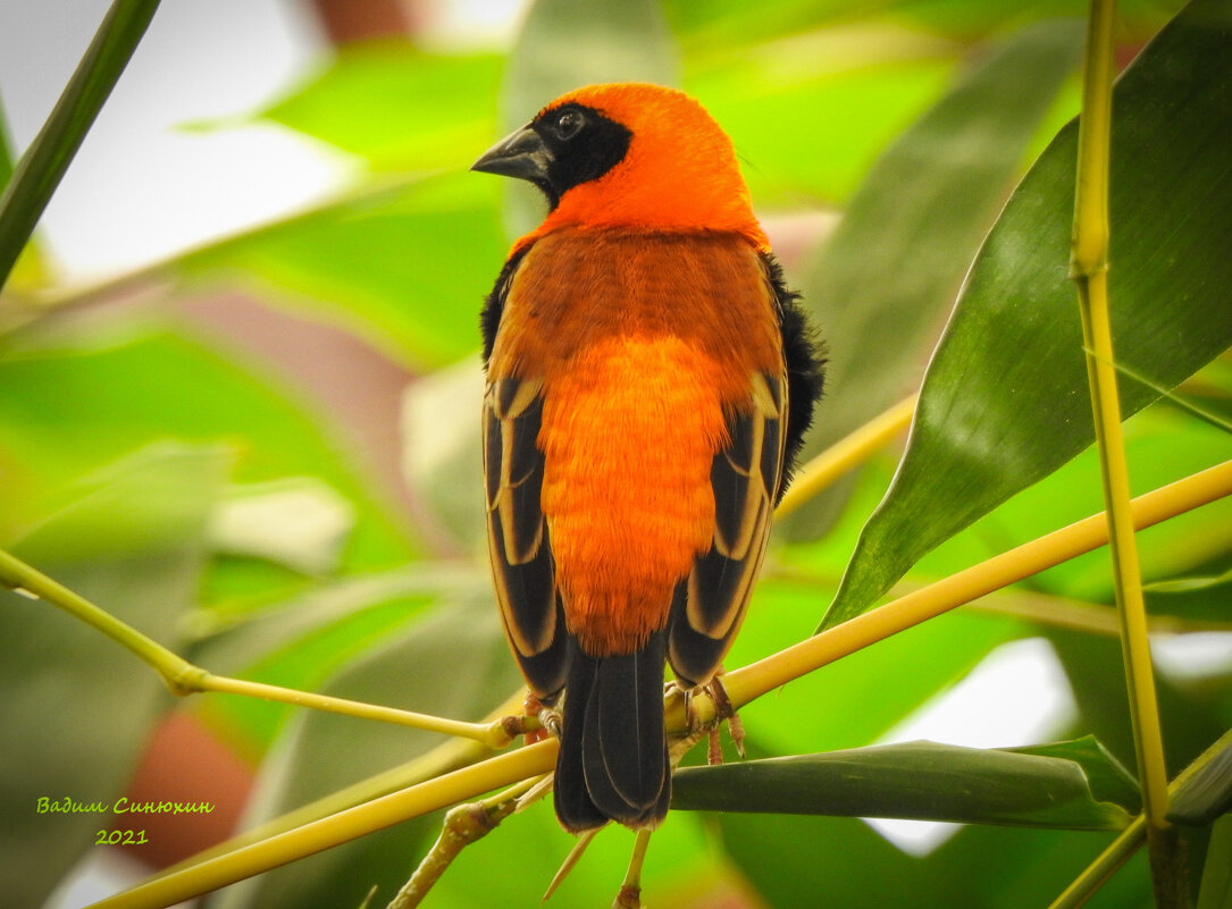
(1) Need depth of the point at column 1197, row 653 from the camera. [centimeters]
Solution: 28.5
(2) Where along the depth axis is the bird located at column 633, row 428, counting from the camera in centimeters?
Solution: 25.4
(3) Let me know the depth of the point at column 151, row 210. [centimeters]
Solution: 32.4
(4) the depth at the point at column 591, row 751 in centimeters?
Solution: 22.6
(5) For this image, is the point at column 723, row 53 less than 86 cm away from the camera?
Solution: Yes
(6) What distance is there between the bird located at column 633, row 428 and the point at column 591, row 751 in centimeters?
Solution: 5.6
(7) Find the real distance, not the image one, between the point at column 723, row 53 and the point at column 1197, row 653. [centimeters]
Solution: 16.8
